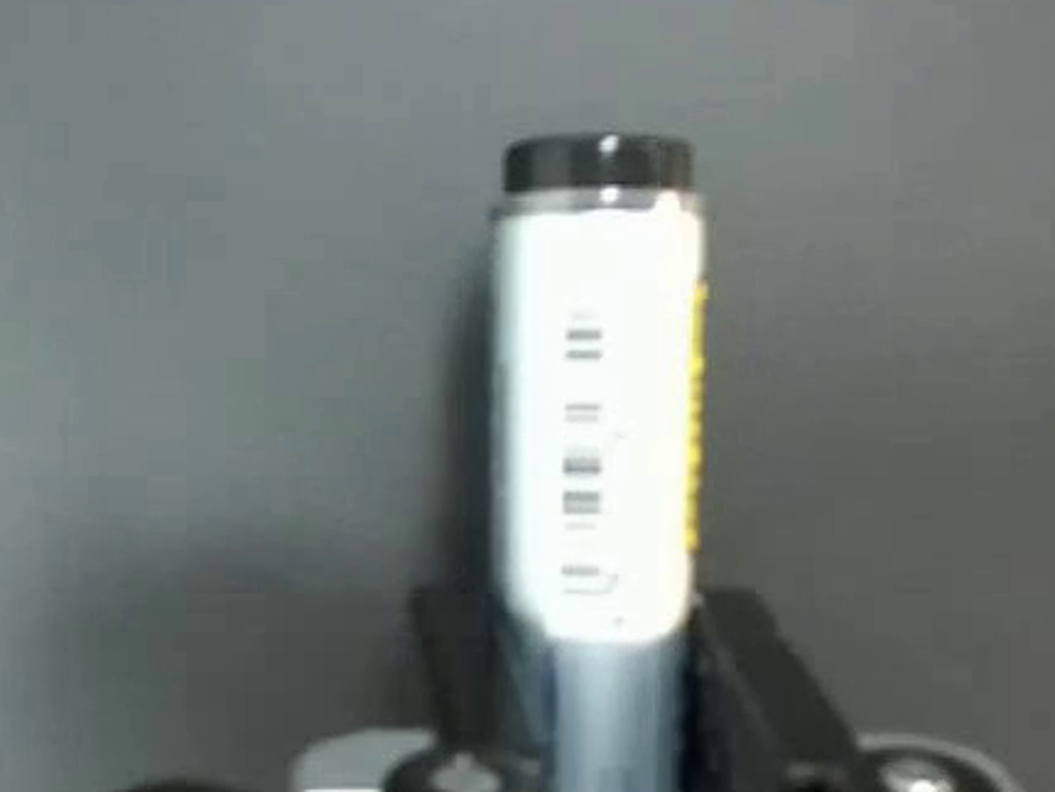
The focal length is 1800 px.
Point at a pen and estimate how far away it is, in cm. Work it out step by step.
Position in the image: (597, 400)
Edge pixels: (487, 512), (698, 518)
Span in the image = √((698 - 487)² + (518 - 512)²) = 211 px
Physical span ≈ 1.9 cm
Depth = focal length · physical span / span in the image = 1800 · 1.9 / 211 = 16.2 cm
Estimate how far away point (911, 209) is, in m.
0.191
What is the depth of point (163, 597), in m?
0.200
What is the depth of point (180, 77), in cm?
19.5
